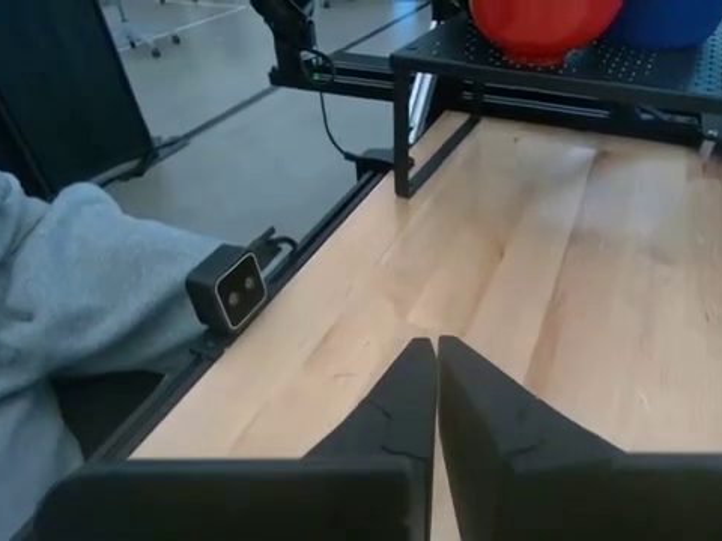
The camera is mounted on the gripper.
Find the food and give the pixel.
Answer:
not in frame
